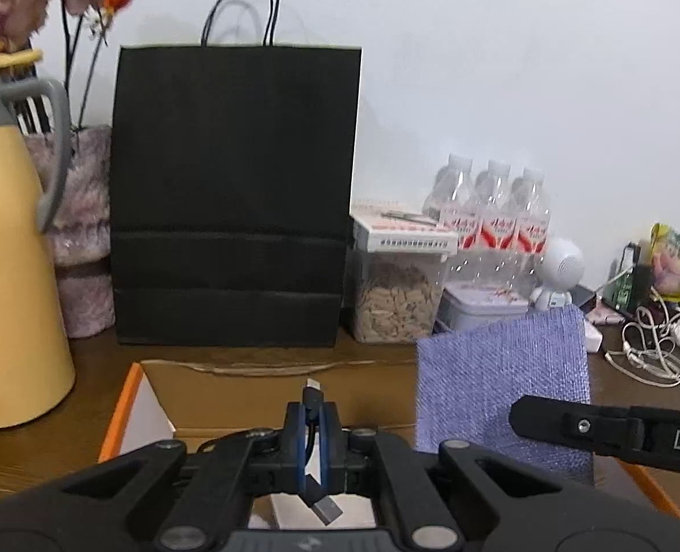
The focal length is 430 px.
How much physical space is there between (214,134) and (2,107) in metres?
0.212

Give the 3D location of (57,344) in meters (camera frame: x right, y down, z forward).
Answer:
(-0.257, 0.058, 0.324)

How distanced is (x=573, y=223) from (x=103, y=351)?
28.16 inches

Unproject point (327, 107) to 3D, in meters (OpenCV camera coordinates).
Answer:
(-0.010, -0.169, 0.403)

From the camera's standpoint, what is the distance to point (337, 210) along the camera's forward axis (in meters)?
0.438

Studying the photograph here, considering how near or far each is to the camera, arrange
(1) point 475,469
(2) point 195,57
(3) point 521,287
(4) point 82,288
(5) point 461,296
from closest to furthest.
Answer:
(1) point 475,469, (2) point 195,57, (4) point 82,288, (5) point 461,296, (3) point 521,287

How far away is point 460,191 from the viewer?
55.0 centimetres

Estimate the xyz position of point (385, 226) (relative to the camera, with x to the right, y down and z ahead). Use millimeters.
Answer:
(45, -50, 423)

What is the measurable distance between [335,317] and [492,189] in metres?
0.291

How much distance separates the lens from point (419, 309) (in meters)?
0.493

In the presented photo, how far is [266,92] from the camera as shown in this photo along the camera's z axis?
1.295ft

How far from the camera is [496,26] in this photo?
50.9 cm

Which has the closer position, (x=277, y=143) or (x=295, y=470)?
(x=295, y=470)

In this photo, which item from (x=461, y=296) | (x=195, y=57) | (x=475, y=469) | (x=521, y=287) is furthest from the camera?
(x=521, y=287)

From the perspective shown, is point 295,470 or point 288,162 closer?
point 295,470

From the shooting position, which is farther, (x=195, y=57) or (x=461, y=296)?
(x=461, y=296)

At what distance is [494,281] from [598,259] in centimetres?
27.5

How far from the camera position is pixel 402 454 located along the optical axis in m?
0.092

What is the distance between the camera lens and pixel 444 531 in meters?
0.059

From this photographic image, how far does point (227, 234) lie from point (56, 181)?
0.195 metres

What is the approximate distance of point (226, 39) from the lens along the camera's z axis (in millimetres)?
460

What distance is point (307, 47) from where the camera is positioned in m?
0.383

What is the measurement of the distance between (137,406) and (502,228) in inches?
19.53
